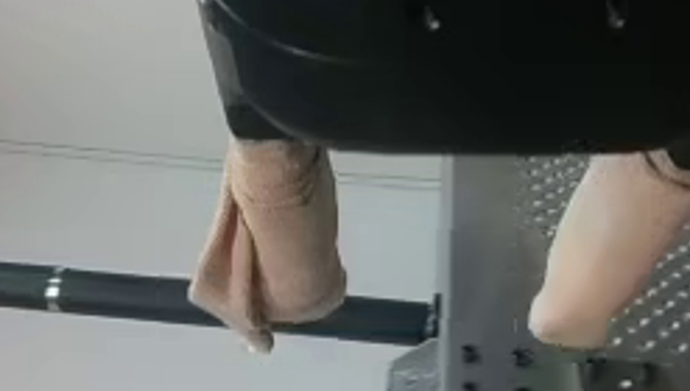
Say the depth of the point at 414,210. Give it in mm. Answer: 1709 millimetres.
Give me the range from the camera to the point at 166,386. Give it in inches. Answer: 54.9 inches.
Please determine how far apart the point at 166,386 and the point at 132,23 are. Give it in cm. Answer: 68.1 centimetres.
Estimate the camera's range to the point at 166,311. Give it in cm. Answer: 56.7 centimetres.
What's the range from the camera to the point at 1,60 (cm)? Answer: 170.4 centimetres.
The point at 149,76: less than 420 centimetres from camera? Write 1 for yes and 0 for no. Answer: 1
